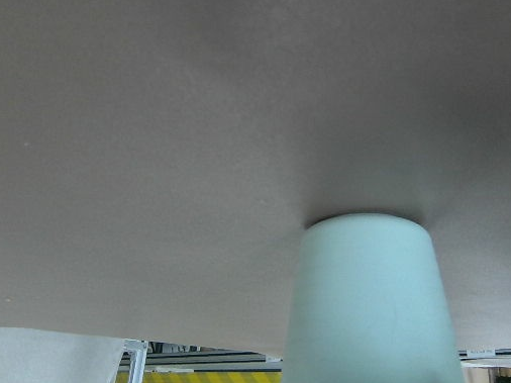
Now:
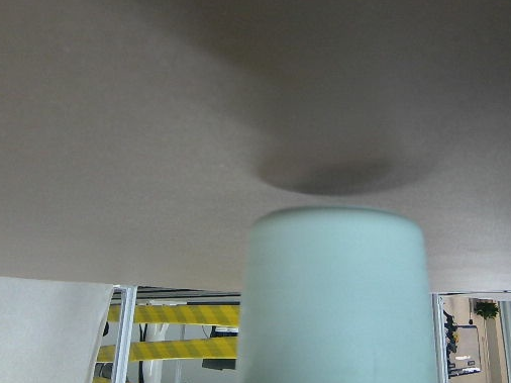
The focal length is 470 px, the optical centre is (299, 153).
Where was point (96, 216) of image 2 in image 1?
[143, 250]
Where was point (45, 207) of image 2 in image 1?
[104, 240]
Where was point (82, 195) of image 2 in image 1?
[139, 227]
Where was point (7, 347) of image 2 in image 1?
out of view
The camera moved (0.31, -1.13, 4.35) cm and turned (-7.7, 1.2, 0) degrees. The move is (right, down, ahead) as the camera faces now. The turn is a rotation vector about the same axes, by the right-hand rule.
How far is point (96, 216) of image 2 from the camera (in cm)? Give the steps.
Same point in image 1: (143, 250)
Lens distortion: small
Without the rotation = (143, 250) rotated by (7.7, -1.2, 0) degrees = (135, 186)
Disparity in x = 135 - 96 = 39 px
Pixels from centre = 135 - 299 = -164 px
Depth = (focal length * move right - pixels from centre * move ahead) / disparity = (470 * 0.31 - (-164) * 4.35) / 39 = (145.7 - (-713.4)) / 39 = 859.1 / 39 = 22.0 cm
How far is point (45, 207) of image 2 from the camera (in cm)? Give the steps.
Same point in image 1: (104, 240)
Lens distortion: small
Without the rotation = (104, 240) rotated by (7.7, -1.2, 0) degrees = (96, 176)
Disparity in x = 96 - 45 = 51 px
Pixels from centre = 96 - 299 = -203 px
Depth = (focal length * move right - pixels from centre * move ahead) / disparity = (470 * 0.31 - (-203) * 4.35) / 51 = (145.7 - (-883.05)) / 51 = 1028.75 / 51 = 20.2 cm
